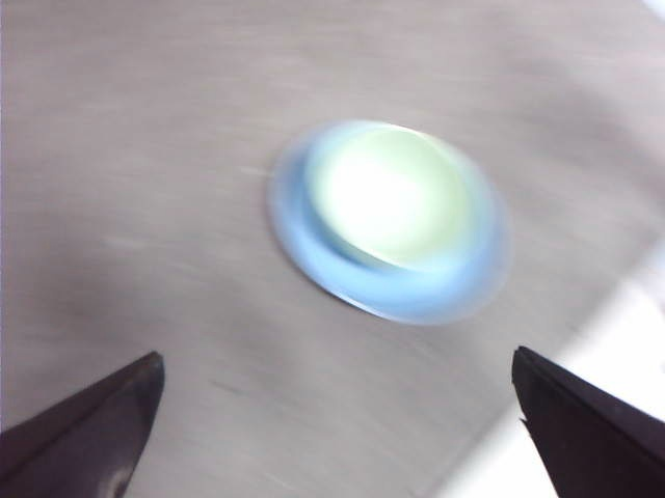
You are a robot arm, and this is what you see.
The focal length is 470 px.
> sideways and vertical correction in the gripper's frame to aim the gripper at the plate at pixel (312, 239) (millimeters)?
25 to the left and 59 down
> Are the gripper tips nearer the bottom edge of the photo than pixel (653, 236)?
Yes.
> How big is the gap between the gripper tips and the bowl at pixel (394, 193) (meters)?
0.307
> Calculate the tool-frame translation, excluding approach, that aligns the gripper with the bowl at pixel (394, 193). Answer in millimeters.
47 to the right and 28 down
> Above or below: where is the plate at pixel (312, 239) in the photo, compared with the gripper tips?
Above.
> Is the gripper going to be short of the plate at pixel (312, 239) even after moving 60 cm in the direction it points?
No.
